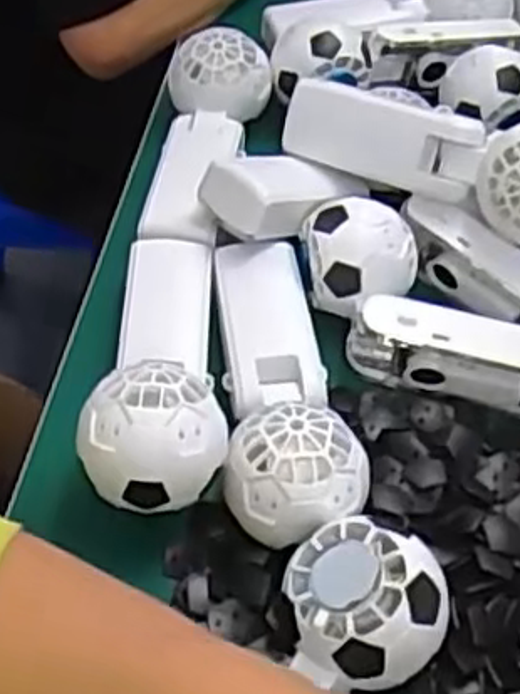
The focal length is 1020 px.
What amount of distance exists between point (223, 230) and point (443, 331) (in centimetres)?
12.7

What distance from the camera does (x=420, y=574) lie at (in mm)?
399

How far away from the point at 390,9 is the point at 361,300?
26.8 centimetres

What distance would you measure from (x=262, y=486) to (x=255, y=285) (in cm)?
13.0

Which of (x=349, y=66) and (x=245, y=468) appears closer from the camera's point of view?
(x=245, y=468)

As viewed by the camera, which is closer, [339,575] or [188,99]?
[339,575]

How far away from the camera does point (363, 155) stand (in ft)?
1.827

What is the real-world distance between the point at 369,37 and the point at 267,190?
0.603ft

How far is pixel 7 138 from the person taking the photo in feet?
3.402

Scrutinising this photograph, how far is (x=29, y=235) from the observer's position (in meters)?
1.037

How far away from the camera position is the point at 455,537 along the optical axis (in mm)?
443

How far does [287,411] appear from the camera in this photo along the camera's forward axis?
44.6cm

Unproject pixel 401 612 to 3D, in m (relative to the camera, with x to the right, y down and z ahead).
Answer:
(0.052, 0.098, 0.390)

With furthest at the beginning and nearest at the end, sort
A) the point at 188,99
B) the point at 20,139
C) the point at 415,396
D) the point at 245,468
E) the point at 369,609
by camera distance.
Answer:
the point at 20,139
the point at 188,99
the point at 415,396
the point at 245,468
the point at 369,609

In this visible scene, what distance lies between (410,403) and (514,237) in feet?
0.329

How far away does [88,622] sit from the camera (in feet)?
1.050

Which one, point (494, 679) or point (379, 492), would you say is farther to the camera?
point (379, 492)

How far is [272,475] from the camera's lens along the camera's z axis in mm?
433

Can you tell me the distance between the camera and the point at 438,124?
525 mm

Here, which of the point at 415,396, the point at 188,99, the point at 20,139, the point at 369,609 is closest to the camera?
the point at 369,609

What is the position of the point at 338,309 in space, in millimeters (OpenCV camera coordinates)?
(40, -20, 525)

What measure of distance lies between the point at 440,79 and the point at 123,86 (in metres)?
0.360

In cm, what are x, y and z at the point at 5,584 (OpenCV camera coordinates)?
(-8.6, 7.9, 34.5)
